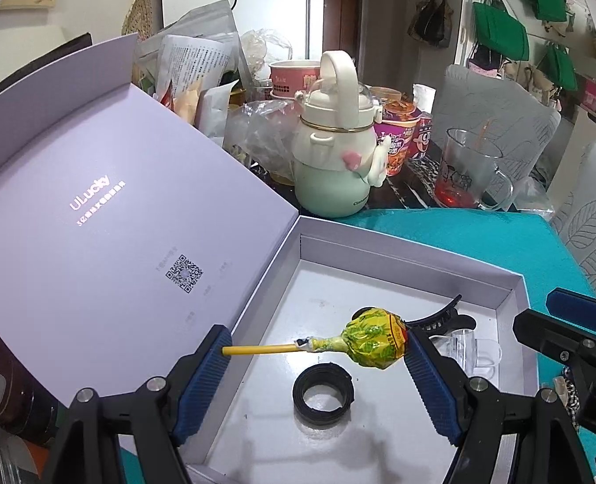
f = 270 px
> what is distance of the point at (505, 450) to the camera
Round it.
11cm.
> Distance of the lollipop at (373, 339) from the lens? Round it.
Close to 10cm.
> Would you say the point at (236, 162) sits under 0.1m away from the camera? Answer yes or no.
No.
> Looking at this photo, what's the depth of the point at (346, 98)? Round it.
The camera is 22cm from the point at (346, 98).
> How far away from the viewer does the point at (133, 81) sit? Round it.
That's 36cm.
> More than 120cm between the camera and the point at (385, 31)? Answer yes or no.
Yes.
